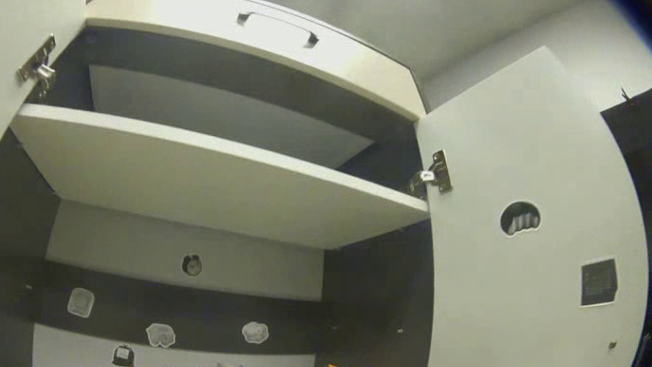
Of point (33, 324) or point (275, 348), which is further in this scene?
point (275, 348)

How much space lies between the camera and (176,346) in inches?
13.97

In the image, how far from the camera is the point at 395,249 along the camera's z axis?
42.5cm

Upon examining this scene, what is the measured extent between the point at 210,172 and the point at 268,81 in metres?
0.18

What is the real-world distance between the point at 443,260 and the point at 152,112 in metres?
0.49

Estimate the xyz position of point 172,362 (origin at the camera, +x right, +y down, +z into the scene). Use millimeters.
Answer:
(-219, 308, 340)

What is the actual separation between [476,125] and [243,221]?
0.36 meters

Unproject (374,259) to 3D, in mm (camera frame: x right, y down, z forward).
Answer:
(79, 129, 455)

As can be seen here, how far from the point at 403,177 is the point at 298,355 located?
1.266 ft

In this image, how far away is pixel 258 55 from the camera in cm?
34.9

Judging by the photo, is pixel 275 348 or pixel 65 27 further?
pixel 275 348

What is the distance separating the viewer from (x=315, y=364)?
1.525 ft

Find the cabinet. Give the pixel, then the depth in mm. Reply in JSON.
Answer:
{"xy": [212, 189], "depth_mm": 336}

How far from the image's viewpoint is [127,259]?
1.212 feet

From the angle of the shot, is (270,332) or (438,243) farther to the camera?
(270,332)

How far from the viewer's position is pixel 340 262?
524 millimetres

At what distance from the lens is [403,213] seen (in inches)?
15.24

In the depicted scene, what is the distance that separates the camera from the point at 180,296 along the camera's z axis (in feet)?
1.29
